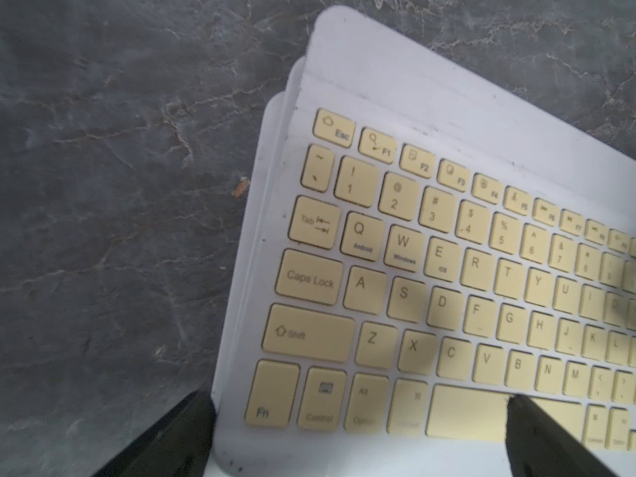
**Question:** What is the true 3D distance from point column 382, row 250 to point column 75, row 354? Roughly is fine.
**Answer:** Roughly 0.12 meters in a straight line.

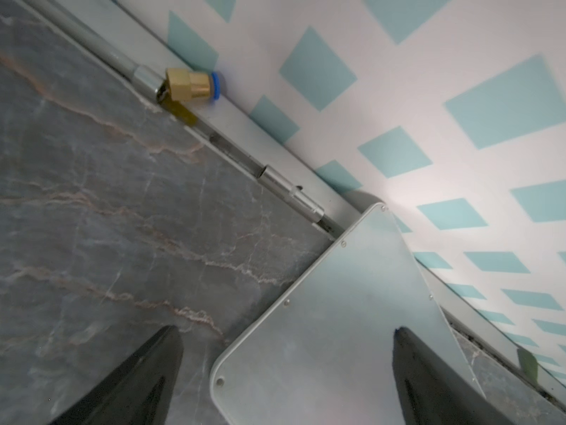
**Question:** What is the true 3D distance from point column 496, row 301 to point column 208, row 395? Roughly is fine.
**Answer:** Roughly 0.25 meters in a straight line.

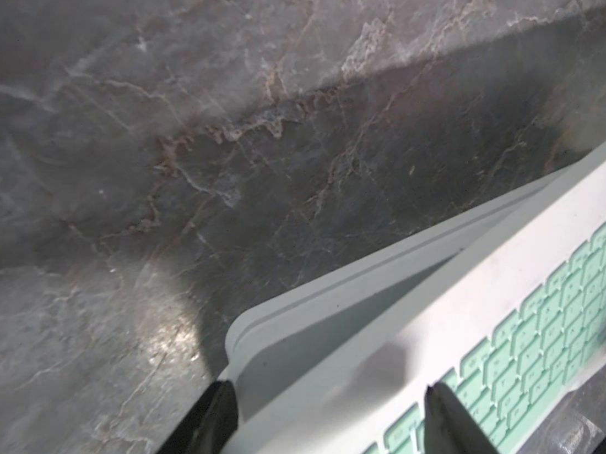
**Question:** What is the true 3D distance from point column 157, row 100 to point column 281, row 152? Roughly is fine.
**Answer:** Roughly 0.04 meters in a straight line.

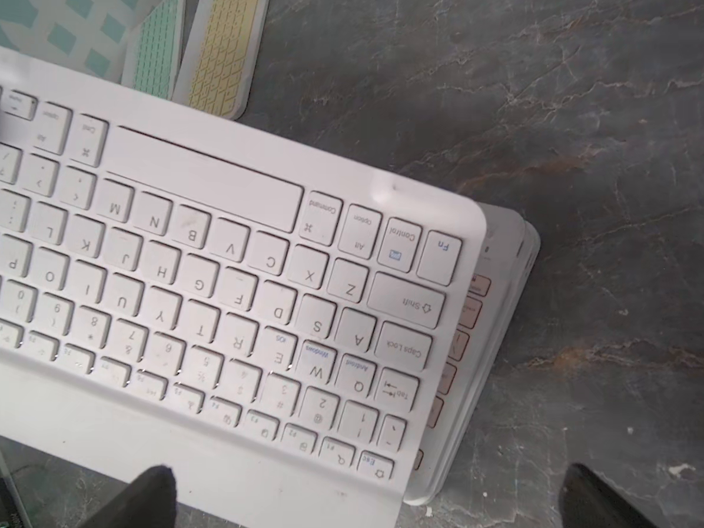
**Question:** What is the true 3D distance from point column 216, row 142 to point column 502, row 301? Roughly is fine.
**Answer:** Roughly 0.15 meters in a straight line.

